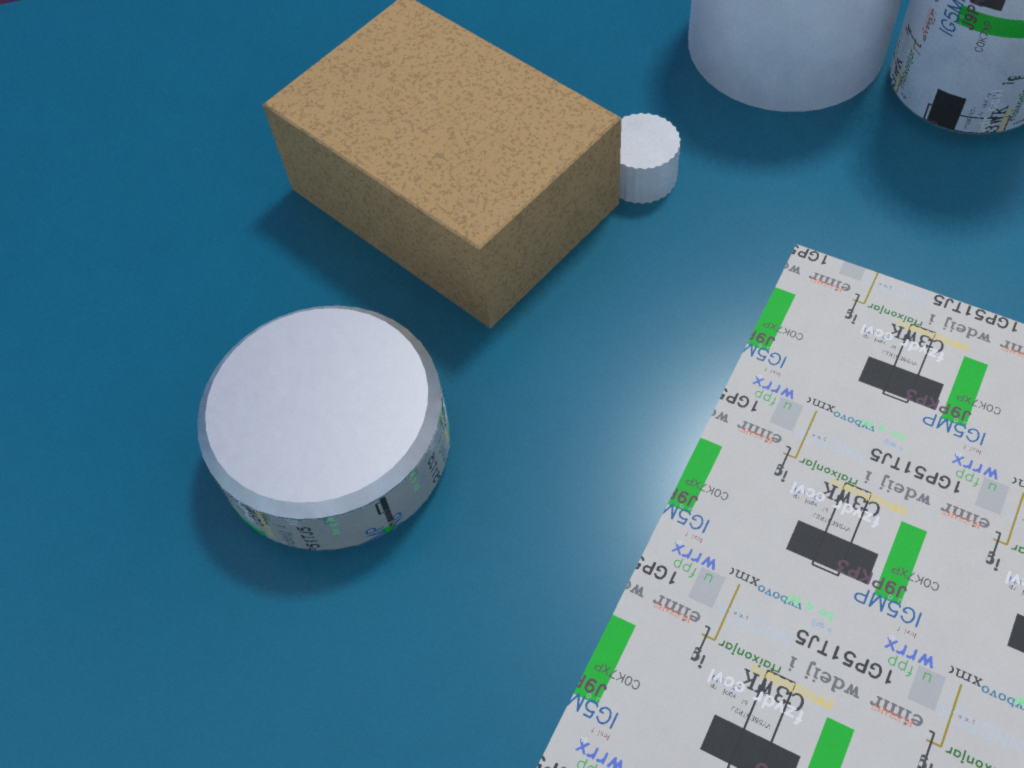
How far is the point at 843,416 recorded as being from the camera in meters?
0.40

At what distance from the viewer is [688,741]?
34.2 centimetres

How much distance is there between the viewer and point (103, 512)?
0.40 m

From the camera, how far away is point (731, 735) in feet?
1.12

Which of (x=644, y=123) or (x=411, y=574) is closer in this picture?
(x=411, y=574)

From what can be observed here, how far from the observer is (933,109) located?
1.498 feet

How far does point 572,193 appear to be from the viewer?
416mm

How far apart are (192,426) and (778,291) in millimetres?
232

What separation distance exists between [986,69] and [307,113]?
266mm

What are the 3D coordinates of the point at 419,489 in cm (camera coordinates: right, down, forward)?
(-3.2, 3.6, 37.6)

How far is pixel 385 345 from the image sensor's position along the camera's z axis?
385mm

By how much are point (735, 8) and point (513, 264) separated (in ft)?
0.47

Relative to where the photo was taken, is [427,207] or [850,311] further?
[850,311]

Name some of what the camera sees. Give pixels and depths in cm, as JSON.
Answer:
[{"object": "cap", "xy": [647, 158], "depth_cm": 44.0}]

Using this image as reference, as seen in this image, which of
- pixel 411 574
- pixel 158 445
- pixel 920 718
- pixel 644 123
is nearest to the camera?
pixel 920 718

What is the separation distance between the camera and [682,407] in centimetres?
40.4

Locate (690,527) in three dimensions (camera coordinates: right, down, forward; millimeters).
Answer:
(62, 50, 379)

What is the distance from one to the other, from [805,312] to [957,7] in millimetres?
129
